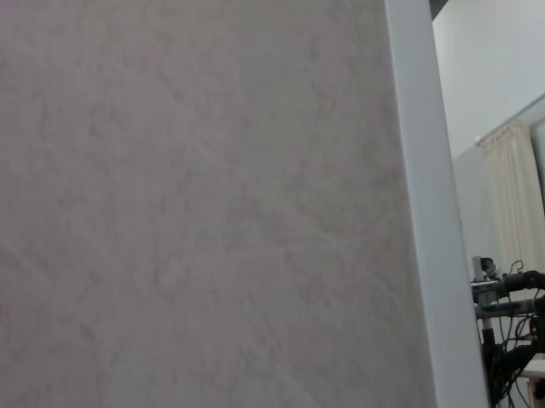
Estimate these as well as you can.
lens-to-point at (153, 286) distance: 60.9 cm.
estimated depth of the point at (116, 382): 58.7 cm.
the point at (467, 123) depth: 309.1 cm.
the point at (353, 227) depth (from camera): 64.6 cm.
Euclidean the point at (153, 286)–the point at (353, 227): 23.3 cm.
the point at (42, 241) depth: 60.6 cm.
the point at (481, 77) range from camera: 299.4 cm.
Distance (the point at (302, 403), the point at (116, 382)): 19.6 cm.
